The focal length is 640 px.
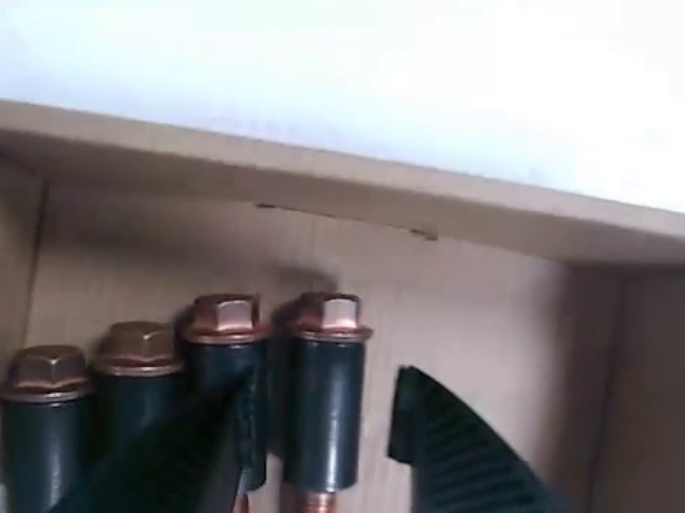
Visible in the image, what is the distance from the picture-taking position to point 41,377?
134mm

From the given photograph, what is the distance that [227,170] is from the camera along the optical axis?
0.374ft

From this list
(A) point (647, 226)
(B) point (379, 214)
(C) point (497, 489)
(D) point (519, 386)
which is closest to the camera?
(C) point (497, 489)

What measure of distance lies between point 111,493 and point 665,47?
0.546 ft

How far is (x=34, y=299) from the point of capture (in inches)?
5.79

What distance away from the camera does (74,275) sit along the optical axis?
147mm

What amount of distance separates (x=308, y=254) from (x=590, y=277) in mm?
75

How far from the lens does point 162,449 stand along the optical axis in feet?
0.333

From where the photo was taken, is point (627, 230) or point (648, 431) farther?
point (648, 431)

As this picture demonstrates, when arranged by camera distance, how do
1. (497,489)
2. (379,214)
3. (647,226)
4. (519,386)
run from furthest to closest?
(519,386), (379,214), (647,226), (497,489)

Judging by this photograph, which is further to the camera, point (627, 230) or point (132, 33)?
point (132, 33)

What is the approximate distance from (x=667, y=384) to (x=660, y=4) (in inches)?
3.80

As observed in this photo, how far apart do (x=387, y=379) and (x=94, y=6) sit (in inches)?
4.47

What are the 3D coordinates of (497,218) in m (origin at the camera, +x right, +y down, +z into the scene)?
(0.030, -0.007, 0.125)

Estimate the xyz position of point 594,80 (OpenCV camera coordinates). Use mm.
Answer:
(64, -45, 167)

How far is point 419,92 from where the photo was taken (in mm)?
161

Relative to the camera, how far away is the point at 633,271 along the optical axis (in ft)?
0.528

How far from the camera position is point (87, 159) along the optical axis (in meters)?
0.120

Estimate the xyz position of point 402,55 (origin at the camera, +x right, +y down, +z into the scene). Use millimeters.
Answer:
(15, -49, 160)

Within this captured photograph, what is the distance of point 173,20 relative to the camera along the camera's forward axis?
0.500 ft

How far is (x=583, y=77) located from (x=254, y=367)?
11.0cm

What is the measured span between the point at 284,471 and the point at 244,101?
0.294 feet
